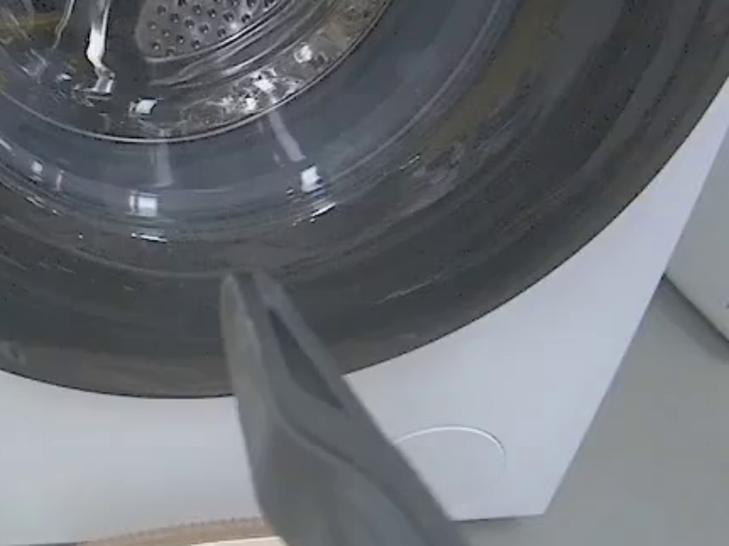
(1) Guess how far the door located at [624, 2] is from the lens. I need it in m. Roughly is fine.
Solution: ~0.44 m
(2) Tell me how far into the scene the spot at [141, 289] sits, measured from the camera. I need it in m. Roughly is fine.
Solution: ~0.46 m
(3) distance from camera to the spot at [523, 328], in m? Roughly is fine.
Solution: ~0.60 m
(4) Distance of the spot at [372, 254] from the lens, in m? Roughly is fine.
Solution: ~0.48 m
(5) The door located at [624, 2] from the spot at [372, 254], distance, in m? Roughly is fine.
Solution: ~0.17 m
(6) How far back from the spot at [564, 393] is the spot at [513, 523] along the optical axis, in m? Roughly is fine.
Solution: ~0.12 m
